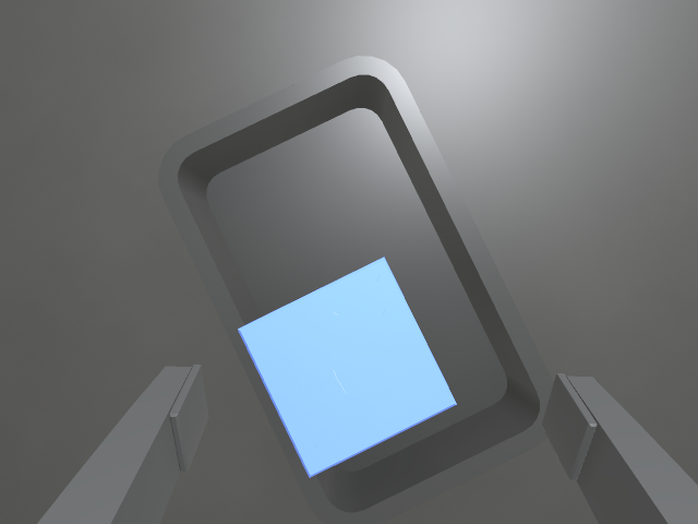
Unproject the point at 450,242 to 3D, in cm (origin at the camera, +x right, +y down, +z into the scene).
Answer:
(3.7, -0.7, 16.3)

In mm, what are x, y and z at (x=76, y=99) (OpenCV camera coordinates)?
(-111, -66, 181)

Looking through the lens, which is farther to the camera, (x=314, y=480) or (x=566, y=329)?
(x=566, y=329)

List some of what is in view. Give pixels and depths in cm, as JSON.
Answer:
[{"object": "cube", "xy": [347, 367], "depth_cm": 12.8}]

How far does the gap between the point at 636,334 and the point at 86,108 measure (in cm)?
24.2

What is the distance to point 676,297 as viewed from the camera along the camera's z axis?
0.590 ft

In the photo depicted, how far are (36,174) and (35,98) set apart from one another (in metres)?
0.031

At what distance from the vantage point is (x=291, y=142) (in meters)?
0.178

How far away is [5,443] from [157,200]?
11.5 cm

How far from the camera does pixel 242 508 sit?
17.7cm

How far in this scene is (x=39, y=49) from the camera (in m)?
0.182

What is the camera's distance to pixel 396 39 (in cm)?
18.2

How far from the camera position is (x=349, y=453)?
127 millimetres

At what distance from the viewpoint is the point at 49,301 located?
17.9 cm

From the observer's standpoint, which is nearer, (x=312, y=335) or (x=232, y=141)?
(x=312, y=335)

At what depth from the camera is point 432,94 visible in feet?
0.596

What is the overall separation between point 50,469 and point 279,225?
13.4 centimetres

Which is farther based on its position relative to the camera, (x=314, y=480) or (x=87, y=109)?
(x=87, y=109)
